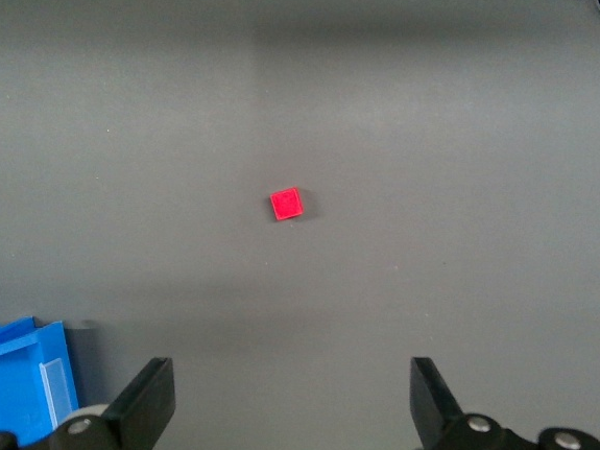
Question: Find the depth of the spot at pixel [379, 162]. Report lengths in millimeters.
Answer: ~570 mm

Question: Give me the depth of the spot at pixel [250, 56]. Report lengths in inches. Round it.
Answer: ~22 in

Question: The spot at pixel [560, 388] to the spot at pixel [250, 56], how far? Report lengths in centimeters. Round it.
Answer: ~67 cm

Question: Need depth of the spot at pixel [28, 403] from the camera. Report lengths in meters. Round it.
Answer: ~0.61 m

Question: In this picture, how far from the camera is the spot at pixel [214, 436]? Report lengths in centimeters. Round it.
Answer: ~64 cm

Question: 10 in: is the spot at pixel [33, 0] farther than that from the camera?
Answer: Yes

